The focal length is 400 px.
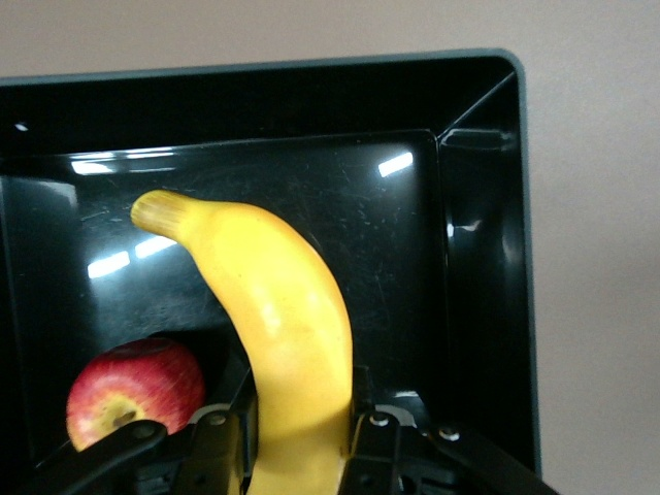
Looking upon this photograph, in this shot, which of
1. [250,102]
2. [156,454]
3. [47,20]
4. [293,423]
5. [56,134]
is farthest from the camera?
[47,20]

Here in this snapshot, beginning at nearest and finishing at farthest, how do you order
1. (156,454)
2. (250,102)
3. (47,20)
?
(156,454) < (250,102) < (47,20)

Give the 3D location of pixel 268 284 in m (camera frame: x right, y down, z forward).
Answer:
(-0.021, 0.010, 0.130)

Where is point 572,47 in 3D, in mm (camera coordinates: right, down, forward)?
(166, -142, 275)

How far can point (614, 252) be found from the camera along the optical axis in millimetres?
284

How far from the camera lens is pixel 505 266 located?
200mm

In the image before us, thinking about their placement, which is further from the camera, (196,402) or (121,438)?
(196,402)

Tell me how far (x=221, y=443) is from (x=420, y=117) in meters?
0.214

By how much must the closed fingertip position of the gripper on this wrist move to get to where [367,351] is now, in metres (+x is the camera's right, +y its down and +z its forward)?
(0.034, 0.007, 0.116)

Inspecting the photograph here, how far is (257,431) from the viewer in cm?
13.8

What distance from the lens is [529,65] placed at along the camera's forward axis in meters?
0.275

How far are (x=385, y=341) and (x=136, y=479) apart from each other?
0.199m

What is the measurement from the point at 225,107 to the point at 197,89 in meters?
0.027

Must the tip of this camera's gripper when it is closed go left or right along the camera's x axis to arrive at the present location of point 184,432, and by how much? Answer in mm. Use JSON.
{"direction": "left", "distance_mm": 35}

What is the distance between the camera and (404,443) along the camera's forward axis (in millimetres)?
111

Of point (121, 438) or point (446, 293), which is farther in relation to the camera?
point (446, 293)

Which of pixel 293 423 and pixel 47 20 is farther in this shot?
pixel 47 20

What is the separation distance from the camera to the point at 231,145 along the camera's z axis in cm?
26.9

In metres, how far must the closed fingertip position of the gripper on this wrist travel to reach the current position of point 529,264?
0.116

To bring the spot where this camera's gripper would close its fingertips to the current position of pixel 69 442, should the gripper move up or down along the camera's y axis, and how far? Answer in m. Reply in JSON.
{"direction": "down", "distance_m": 0.072}

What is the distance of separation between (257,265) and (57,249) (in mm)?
214

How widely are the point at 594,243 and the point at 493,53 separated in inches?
7.36

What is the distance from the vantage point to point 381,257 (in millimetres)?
277

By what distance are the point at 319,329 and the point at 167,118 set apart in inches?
6.22

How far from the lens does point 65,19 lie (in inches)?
10.32

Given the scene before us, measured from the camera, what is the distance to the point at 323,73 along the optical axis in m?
0.176

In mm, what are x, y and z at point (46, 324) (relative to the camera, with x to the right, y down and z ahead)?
(-197, 50, 273)
